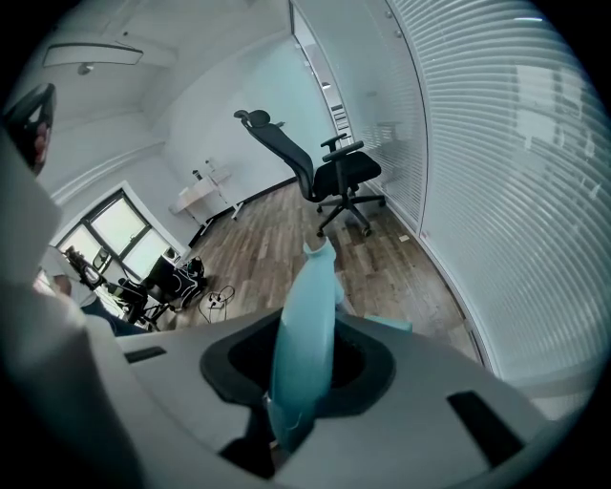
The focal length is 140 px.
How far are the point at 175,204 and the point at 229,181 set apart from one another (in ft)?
3.88

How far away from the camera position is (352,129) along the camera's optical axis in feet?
4.20

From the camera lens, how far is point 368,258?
0.91 meters

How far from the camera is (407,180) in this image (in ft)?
2.53

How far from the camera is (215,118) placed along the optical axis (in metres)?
1.80

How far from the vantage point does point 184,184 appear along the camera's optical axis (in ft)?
8.11

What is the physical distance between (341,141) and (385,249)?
2.26 meters

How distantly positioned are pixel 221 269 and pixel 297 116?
2.55m

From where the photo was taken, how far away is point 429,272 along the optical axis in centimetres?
65.6

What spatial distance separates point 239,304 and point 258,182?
2.39 meters

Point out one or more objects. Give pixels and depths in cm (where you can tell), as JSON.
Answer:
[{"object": "dustpan", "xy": [306, 329]}, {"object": "black office chair", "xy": [328, 176], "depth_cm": 100.2}]

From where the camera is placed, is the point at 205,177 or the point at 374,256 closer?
the point at 374,256

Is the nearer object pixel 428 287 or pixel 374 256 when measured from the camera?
pixel 428 287

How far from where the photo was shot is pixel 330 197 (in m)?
1.68

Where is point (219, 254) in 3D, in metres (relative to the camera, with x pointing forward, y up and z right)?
(1.827, -0.207, -1.226)

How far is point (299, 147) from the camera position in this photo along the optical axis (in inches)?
44.03

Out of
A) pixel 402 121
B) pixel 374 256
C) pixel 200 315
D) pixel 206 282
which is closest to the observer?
pixel 402 121

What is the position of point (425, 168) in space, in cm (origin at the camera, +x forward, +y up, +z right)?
(55.6, 35.8, 59.7)
